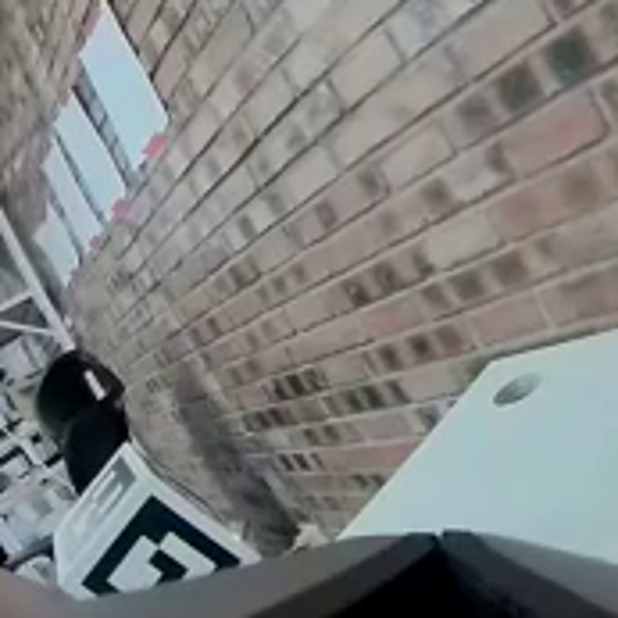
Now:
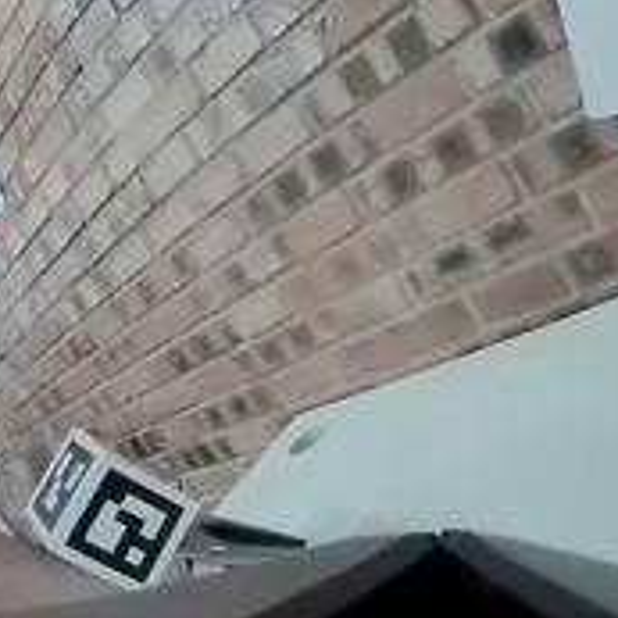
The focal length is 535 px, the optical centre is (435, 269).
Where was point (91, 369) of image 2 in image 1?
[253, 299]
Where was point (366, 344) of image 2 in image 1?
[591, 281]
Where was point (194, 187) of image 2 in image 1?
[395, 90]
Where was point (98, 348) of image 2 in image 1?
[263, 276]
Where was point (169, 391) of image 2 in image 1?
[341, 325]
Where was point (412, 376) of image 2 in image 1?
out of view
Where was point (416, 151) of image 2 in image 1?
out of view
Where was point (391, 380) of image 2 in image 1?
[616, 325]
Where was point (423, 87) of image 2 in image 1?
out of view
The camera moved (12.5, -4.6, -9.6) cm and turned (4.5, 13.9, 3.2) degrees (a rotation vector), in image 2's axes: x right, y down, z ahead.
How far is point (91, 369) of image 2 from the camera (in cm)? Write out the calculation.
Same point in image 1: (253, 299)
Lens distortion: too large to triangulate
Depth by eye ≈ 98.3 cm
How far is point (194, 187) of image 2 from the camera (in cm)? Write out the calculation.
Same point in image 1: (395, 90)
Lens distortion: too large to triangulate
Depth by eye ≈ 71.5 cm
